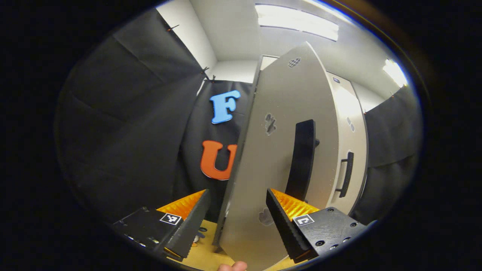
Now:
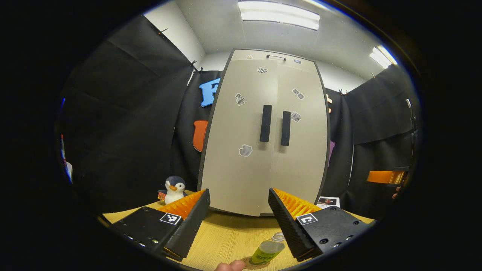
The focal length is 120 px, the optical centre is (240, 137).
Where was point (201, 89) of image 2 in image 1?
[212, 102]
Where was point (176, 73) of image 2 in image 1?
[184, 81]
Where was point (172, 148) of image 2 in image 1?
[176, 170]
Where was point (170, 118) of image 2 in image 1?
[175, 135]
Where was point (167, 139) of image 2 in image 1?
[170, 160]
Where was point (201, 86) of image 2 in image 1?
[212, 99]
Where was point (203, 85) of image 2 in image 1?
[215, 97]
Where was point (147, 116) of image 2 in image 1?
[146, 133]
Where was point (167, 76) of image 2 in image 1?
[174, 83]
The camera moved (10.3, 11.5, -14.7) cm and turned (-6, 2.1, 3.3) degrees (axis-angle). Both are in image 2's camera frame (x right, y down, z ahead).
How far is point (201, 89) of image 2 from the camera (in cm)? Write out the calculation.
Same point in image 1: (212, 102)
Lens distortion: too large to triangulate
Depth by eye ≈ 111.0 cm
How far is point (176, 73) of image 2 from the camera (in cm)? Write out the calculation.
Same point in image 1: (184, 81)
Lens distortion: too large to triangulate
Depth by eye ≈ 84.5 cm
